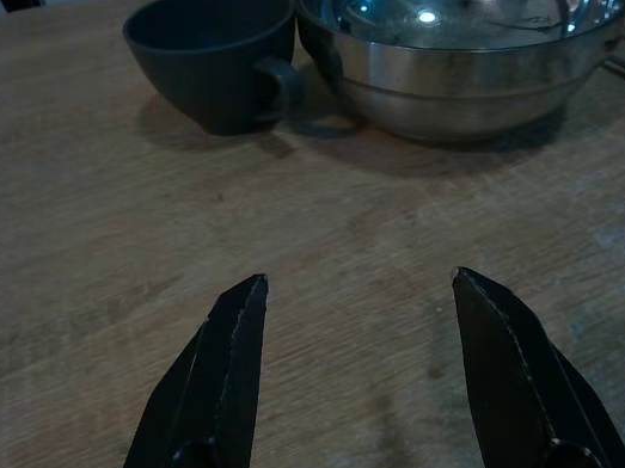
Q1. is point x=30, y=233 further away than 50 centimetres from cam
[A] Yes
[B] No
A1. B

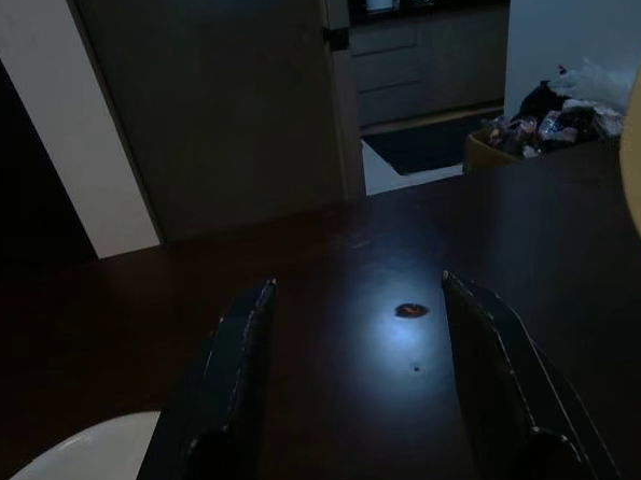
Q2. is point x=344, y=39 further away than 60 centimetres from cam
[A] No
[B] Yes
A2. B

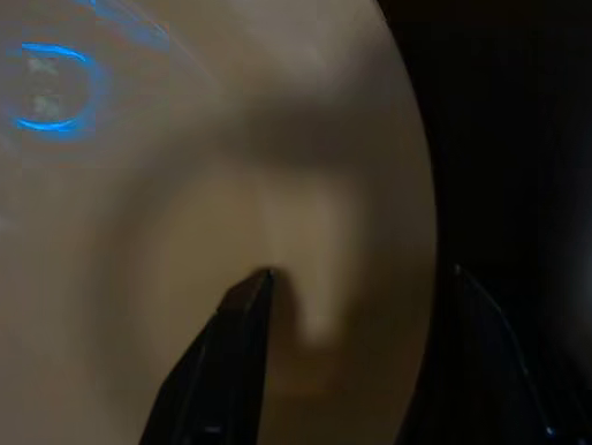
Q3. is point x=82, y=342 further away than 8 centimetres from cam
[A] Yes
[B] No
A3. A

